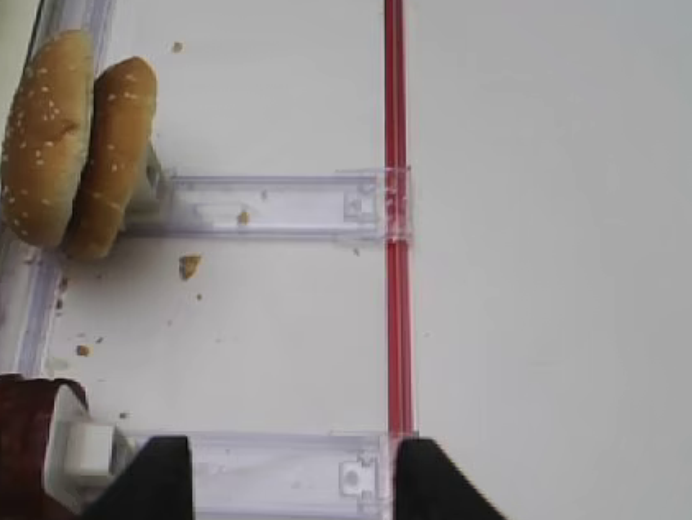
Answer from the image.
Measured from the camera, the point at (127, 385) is 346mm away.
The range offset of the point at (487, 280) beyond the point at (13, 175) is 66mm.
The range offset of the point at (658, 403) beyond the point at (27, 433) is 64mm.
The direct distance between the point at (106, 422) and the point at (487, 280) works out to 180mm.
